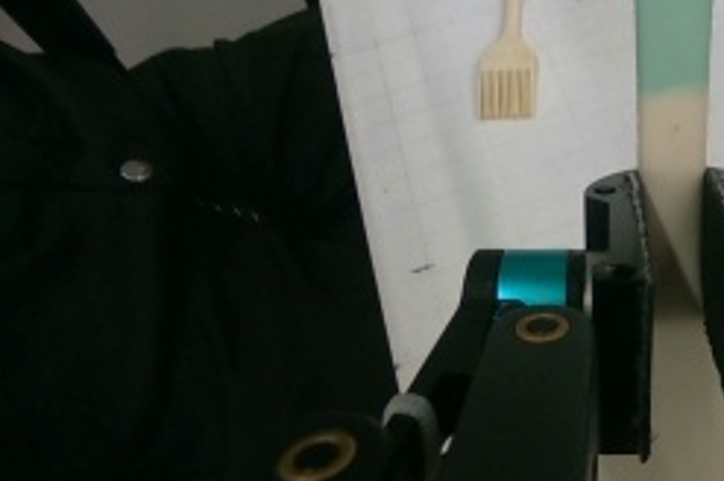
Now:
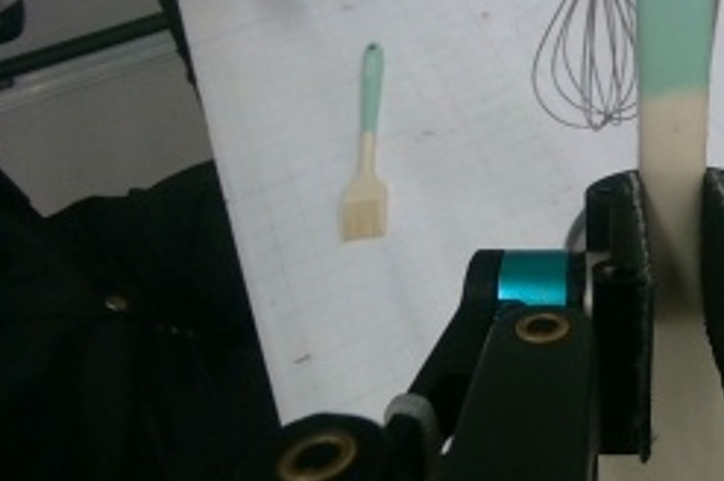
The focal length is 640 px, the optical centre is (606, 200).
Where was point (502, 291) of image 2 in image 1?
on the gripper
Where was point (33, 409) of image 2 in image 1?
[95, 284]
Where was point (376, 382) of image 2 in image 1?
hidden
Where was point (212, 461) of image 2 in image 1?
[294, 372]
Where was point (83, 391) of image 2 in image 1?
[152, 270]
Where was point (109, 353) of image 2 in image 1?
[184, 228]
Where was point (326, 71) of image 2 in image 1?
out of view
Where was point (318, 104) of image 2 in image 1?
out of view
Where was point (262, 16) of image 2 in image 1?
out of view
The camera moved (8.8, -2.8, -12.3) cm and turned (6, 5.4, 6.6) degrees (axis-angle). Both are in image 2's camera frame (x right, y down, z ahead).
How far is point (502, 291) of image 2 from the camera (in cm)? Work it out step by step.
In image 1: it moves with the camera, so can't triangulate
Estimated depth ≈ 8.5 cm
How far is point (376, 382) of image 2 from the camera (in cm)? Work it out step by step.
In image 1: hidden, so can't triangulate
Estimated depth ≈ 41.4 cm
